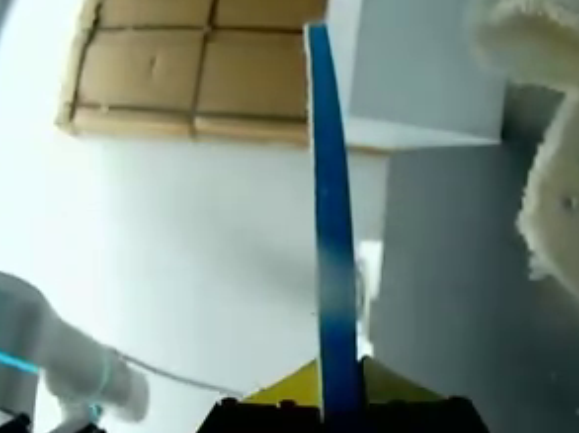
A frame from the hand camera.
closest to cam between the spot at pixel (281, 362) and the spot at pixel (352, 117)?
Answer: The spot at pixel (352, 117).
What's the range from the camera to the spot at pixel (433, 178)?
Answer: 0.50 meters.
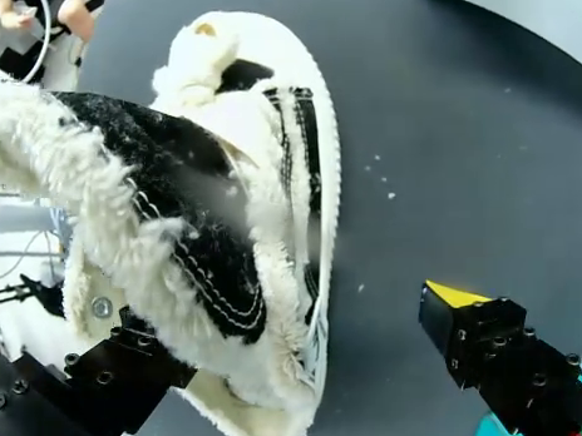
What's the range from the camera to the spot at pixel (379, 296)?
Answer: 0.16 meters.
